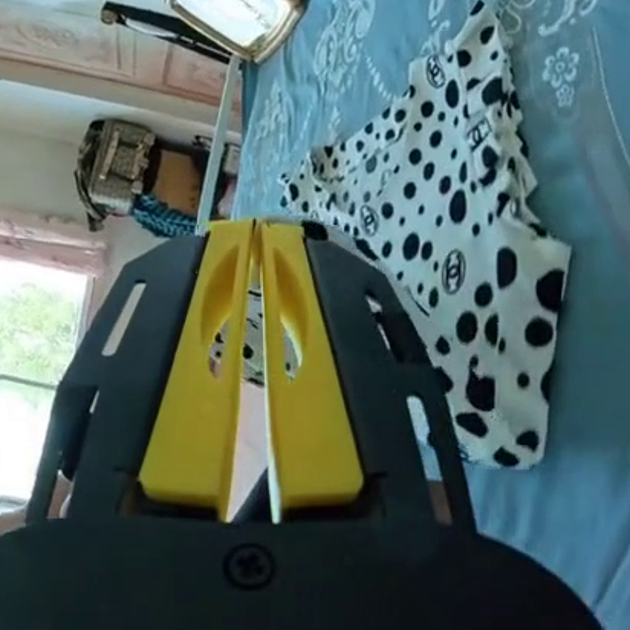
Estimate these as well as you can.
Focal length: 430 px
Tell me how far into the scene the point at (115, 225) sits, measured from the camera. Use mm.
3150 millimeters.
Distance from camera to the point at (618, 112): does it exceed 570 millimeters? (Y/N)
N.
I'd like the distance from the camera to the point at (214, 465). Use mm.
67 millimeters.
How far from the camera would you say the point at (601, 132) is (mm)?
267 millimeters.
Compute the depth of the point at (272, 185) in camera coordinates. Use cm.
98.2 centimeters.
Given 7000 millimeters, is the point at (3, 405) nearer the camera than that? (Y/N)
Y.
